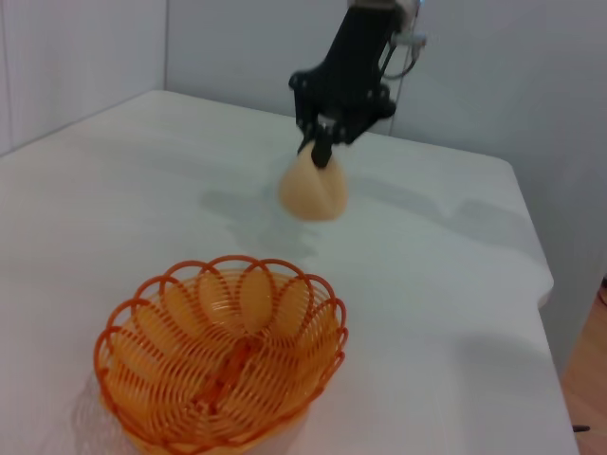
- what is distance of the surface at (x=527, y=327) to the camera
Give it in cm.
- Approximately 48 centimetres.
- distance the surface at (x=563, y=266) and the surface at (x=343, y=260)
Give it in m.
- Approximately 0.56 metres.
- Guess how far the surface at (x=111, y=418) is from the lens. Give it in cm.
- Approximately 33 centimetres.
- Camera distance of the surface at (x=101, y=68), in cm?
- Approximately 76 centimetres.
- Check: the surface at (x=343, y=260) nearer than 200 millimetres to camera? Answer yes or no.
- No.
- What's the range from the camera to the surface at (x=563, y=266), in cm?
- Approximately 94 centimetres.
